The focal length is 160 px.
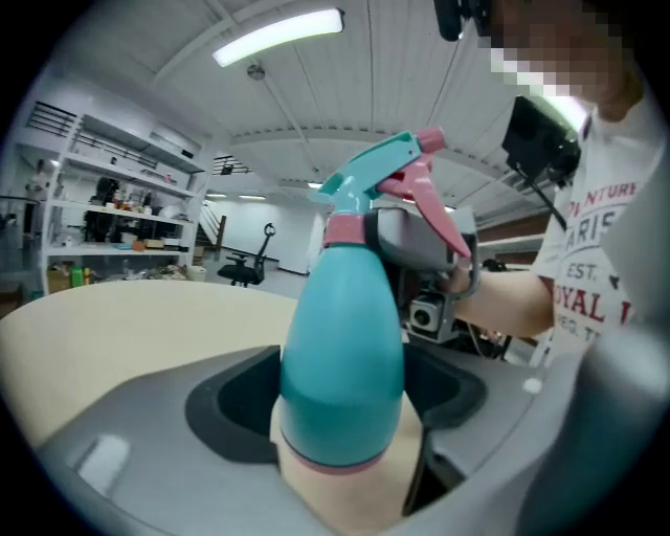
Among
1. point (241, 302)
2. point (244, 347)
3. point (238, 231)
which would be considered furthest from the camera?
point (238, 231)

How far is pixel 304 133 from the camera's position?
2.073 m

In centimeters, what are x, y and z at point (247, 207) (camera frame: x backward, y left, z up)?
(-549.5, 358.7, 241.5)

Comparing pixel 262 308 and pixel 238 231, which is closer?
pixel 262 308

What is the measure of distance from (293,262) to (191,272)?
3812 millimetres

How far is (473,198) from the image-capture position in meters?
2.737

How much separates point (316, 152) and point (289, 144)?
55.1 cm

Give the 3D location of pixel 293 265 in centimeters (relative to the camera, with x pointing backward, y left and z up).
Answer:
(-553.2, 161.6, 13.2)

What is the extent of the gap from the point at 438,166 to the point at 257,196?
5.906 meters

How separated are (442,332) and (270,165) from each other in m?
4.641

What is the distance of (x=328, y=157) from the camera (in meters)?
2.826

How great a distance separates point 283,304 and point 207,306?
27.4cm

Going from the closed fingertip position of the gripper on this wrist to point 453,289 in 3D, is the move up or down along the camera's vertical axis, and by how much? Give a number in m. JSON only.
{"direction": "up", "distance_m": 0.032}

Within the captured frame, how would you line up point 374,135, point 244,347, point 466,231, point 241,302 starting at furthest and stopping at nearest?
point 374,135 → point 241,302 → point 244,347 → point 466,231

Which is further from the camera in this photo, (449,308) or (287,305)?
(287,305)

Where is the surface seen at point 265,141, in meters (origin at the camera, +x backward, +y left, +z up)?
(-2.210, 1.302, 2.262)

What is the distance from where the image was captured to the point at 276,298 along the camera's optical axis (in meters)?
0.639

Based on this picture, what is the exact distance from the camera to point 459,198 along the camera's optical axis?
117.98 inches

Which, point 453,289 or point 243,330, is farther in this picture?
point 243,330

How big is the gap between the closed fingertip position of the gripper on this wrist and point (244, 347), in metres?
0.318

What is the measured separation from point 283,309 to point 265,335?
191 mm

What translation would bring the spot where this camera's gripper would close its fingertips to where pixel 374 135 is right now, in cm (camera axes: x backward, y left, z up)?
(-178.7, -51.4, 202.7)

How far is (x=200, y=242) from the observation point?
423.7cm

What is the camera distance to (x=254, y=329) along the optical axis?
387mm

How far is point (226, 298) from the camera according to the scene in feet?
1.650

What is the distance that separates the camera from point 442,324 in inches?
5.39

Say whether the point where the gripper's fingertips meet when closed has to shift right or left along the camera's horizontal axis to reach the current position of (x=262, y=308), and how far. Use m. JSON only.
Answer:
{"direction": "left", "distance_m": 0.281}
